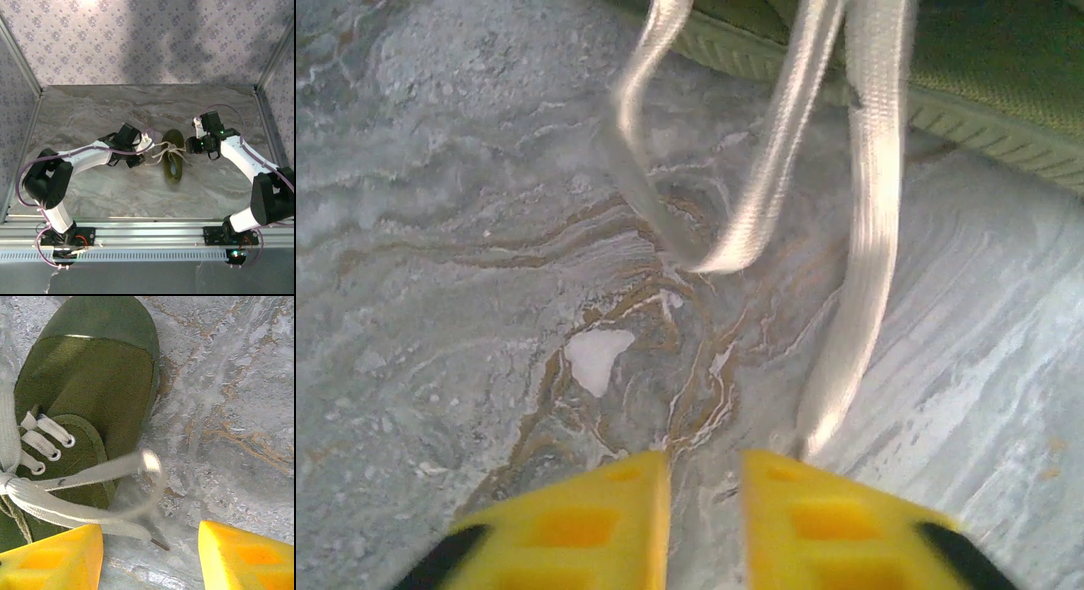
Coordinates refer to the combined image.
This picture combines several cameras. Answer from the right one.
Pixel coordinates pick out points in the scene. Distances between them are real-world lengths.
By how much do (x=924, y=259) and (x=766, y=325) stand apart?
48 mm

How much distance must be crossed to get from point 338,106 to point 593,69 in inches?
3.58

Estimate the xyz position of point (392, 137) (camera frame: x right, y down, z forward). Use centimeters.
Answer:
(-10.2, -5.3, 16.0)

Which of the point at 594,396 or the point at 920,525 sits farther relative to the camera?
the point at 594,396

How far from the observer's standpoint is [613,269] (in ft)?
0.480

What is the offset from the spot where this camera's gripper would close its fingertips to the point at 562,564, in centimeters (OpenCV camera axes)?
(-1.8, -0.2, -3.5)

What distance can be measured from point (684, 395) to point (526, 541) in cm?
8.2

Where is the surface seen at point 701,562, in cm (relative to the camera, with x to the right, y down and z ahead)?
(0.2, 7.6, 13.6)

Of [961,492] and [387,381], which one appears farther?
[387,381]

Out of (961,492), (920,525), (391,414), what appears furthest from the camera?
(391,414)

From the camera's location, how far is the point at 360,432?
0.153m

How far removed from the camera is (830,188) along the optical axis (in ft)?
0.459

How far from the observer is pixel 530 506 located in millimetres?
69

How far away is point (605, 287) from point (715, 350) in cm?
3.8

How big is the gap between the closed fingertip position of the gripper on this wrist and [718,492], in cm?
4.9

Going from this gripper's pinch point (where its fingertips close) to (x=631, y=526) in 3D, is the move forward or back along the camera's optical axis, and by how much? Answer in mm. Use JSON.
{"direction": "back", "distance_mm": 29}

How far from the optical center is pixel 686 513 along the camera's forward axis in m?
0.138

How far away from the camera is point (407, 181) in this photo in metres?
0.158

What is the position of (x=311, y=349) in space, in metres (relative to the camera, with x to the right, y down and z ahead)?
(-0.127, 0.017, 0.158)

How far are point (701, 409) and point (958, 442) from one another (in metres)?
0.071

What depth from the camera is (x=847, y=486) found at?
2.90 inches

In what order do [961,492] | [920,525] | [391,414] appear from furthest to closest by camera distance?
[391,414], [961,492], [920,525]

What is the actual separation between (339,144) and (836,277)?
0.170 m

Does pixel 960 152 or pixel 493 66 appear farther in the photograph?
pixel 493 66

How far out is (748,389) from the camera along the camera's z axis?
13.8 cm

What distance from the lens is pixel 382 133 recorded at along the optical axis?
0.527 feet

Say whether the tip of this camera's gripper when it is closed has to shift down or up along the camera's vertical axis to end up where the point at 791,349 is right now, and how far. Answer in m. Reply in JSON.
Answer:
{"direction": "up", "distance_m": 0.020}
